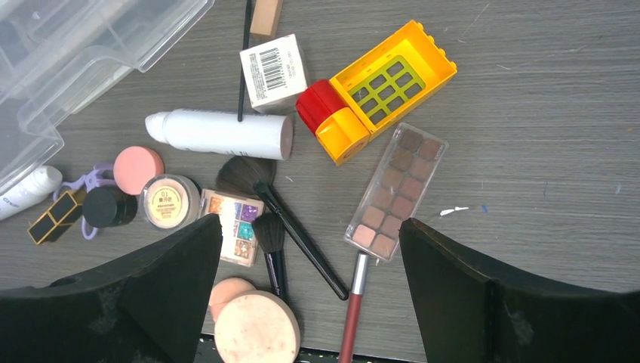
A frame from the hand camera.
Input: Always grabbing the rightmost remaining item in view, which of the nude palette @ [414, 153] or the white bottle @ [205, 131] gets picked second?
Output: The white bottle.
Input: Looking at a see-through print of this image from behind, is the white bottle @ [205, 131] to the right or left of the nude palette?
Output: Right.
